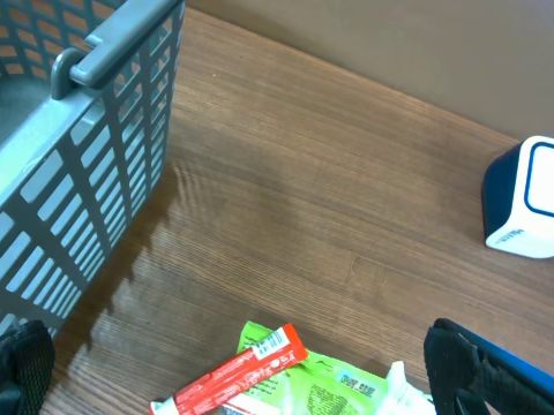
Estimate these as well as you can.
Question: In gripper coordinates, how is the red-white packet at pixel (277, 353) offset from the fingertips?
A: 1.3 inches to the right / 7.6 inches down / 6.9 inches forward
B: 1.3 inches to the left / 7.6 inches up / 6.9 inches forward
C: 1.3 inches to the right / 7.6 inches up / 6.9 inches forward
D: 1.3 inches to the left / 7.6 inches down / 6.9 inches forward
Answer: A: 1.3 inches to the right / 7.6 inches down / 6.9 inches forward

